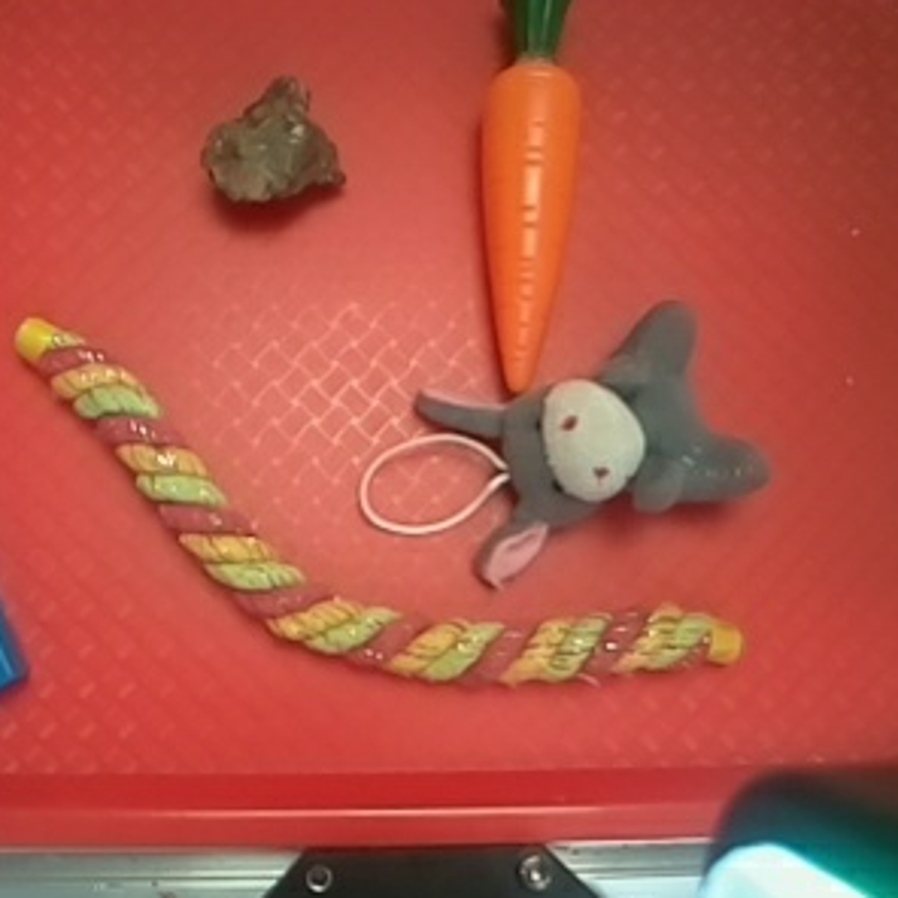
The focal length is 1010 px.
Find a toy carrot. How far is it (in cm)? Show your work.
Location: (532, 159)
Opposite edges: (480, 173), (574, 180)
Size in pixels = √((574 - 480)² + (180 - 173)²) = 94 px
Physical size ≈ 2.7 cm
Depth = focal length · physical size / size in pixels = 1010 · 2.7 / 94 = 29.0 cm
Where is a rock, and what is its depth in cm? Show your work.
Location: (271, 144)
Opposite edges: (211, 184), (321, 126)
Size in pixels = √((321 - 211)² + (184 - 126)²) = 124 px
Physical size ≈ 3.5 cm
Depth = focal length · physical size / size in pixels = 1010 · 3.5 / 124 = 28.5 cm
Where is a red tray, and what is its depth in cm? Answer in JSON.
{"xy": [335, 735], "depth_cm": 28.8}
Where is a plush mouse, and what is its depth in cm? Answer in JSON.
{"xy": [623, 441], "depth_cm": 25.8}
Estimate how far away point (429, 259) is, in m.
0.301
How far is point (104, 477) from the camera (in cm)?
29.3
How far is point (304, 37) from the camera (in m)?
0.307
